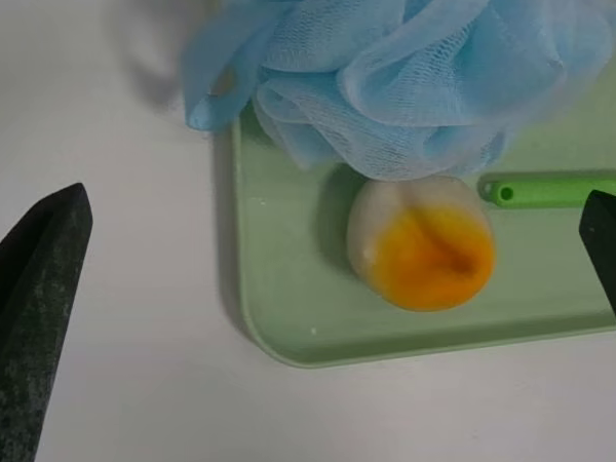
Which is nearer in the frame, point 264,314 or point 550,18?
point 550,18

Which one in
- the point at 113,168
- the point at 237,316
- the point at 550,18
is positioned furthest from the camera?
the point at 237,316

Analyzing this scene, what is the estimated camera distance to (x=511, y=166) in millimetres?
333

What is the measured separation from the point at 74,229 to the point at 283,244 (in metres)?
0.190

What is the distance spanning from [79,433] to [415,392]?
15.9 cm

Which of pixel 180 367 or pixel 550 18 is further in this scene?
pixel 180 367

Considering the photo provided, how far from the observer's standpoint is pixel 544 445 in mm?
355

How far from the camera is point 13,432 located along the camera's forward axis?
8.5cm

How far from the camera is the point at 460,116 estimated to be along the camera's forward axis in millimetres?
223

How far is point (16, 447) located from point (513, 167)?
29.1cm

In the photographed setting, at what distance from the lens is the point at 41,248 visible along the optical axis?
0.100 m

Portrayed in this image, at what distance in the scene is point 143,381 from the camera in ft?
0.943

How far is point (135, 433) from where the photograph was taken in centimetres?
28.8

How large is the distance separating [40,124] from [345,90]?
0.132m

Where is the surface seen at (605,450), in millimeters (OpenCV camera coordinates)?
(162, 120, 367)

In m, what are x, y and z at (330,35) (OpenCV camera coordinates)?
(0.007, -0.061, 0.208)

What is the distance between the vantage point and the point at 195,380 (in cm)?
29.5

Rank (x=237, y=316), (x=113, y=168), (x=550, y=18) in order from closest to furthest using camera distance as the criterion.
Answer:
(x=550, y=18)
(x=113, y=168)
(x=237, y=316)

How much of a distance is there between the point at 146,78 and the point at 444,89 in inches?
5.10

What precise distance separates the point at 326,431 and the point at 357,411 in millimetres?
18

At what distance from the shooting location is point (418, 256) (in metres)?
0.280

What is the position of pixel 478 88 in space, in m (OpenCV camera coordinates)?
(0.056, -0.047, 0.220)

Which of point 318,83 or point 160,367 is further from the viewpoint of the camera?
point 160,367
